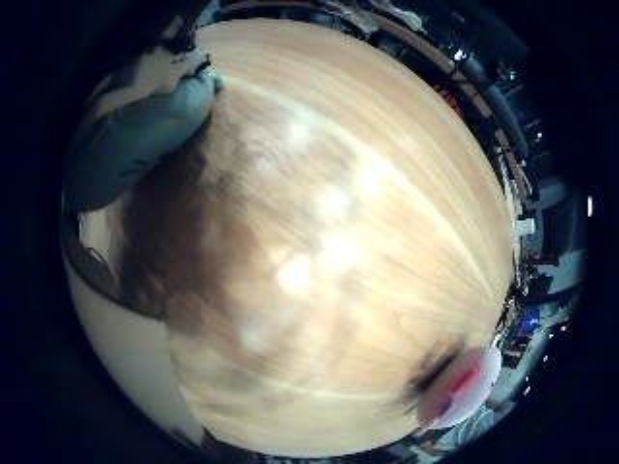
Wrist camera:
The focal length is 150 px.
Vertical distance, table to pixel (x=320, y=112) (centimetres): 0.0
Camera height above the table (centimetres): 7.5
